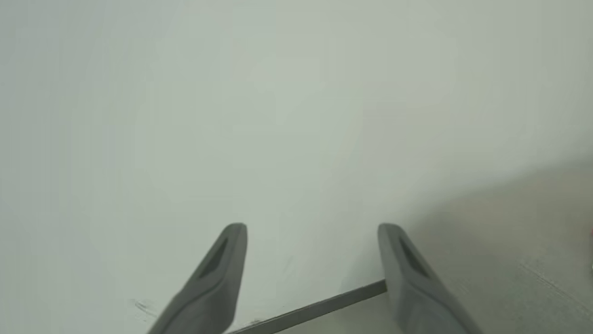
> Please determine how far apart the spot at (274, 273) and the spot at (118, 256) are. Measure in cm. Digits only.
25.4
> How far do you reckon the spot at (554, 213) is from the spot at (538, 288)? Measure in cm. Digits only.
15.2
> Figure out whether the spot at (9, 274) or the spot at (484, 119) is nearer the camera.
spot at (9, 274)
